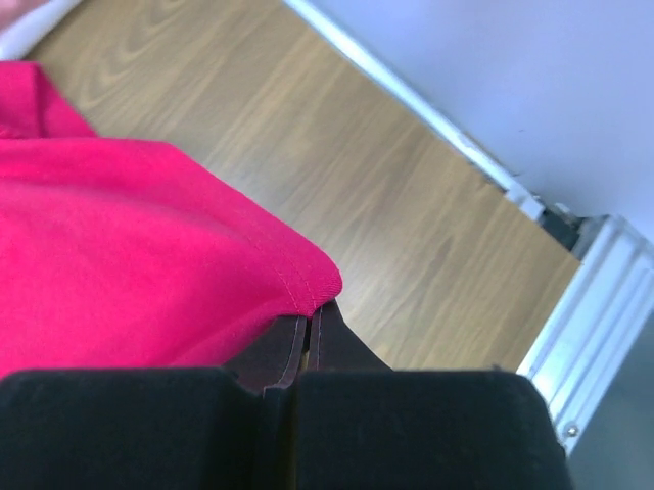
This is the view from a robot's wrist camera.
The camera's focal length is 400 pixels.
Between the surface at x=153, y=58 and the surface at x=47, y=421, the more distant from the lens is the surface at x=153, y=58.
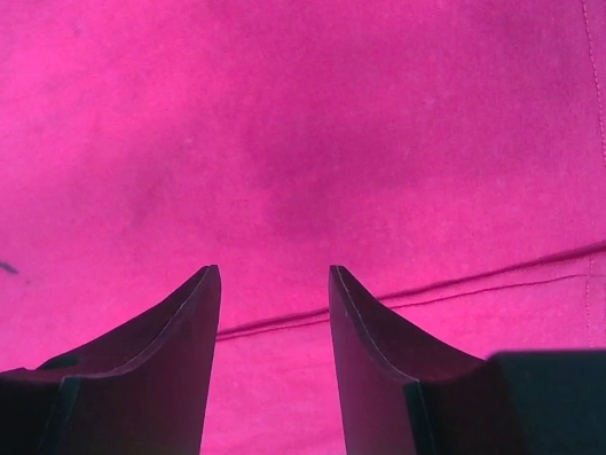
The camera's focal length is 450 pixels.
Between the surface at x=411, y=279 and the surface at x=173, y=96, the more distant from the lens is the surface at x=411, y=279.
